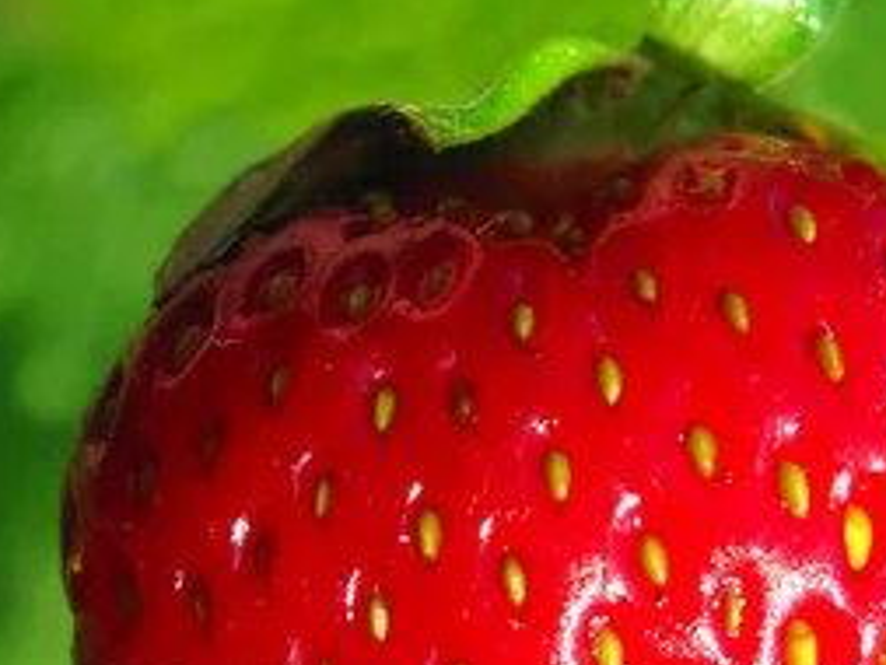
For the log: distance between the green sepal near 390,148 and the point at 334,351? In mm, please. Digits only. 8
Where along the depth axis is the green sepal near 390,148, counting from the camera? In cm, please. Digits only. 11.0
